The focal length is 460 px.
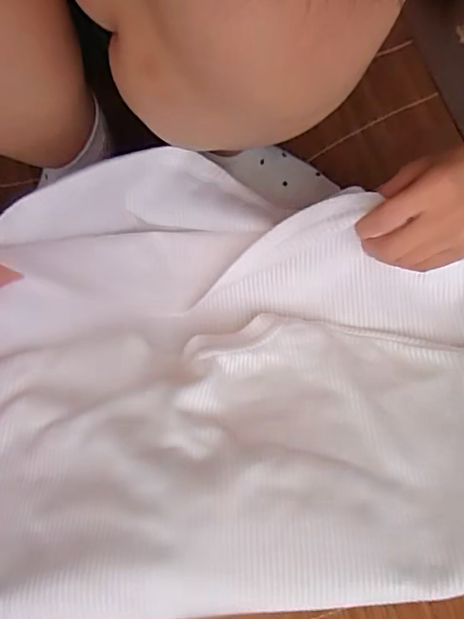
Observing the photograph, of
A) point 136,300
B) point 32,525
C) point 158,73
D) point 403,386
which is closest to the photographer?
point 158,73

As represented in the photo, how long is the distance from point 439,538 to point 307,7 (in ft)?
1.069

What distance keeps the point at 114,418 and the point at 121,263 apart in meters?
0.143

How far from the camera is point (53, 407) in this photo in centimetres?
40.0

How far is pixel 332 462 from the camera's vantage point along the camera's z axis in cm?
34.6

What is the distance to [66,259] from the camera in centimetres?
41.7

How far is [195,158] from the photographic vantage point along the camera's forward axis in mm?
421

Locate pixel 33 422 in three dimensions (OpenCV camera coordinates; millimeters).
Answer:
(-176, 104, 391)

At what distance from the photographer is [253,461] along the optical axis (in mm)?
338

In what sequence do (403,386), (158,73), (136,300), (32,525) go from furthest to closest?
(136,300) > (403,386) > (32,525) > (158,73)

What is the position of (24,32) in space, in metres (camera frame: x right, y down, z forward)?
(-0.095, -0.119, 0.248)

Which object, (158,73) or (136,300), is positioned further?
(136,300)

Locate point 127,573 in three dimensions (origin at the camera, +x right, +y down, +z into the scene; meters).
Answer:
(-0.075, 0.187, 0.287)

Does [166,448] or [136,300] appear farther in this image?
[136,300]

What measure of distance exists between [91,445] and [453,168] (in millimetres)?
343

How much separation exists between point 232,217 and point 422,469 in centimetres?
26.4

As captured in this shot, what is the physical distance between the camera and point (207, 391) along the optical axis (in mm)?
378

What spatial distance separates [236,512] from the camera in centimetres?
30.5

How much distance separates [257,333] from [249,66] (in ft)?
0.837

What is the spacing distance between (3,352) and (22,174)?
0.219m

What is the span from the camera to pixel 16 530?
1.063 feet

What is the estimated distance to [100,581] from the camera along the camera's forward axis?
0.944 feet

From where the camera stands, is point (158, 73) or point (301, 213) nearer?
point (158, 73)
